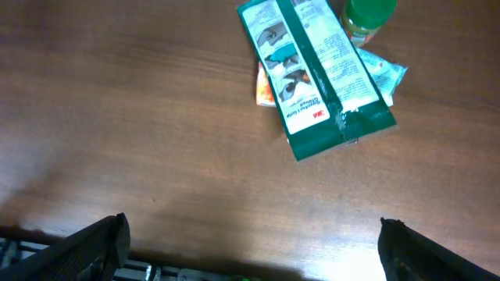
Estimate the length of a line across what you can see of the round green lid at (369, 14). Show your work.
Actual size ~ 6.1 cm
Edge pixels: (346, 14), (391, 14)
Size in the image = 391 - 346 = 45 px
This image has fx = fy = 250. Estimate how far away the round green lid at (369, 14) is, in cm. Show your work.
Depth = focal length * actual size / size in the image = 250 * 6.1 / 45 = 33.9 cm
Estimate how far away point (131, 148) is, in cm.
42.4
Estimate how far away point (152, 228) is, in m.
0.405
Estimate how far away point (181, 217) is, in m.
0.407
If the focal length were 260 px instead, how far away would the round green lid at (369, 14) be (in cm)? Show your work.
Depth = focal length * actual size / size in the image = 260 * 6.1 / 45 = 35.2 cm
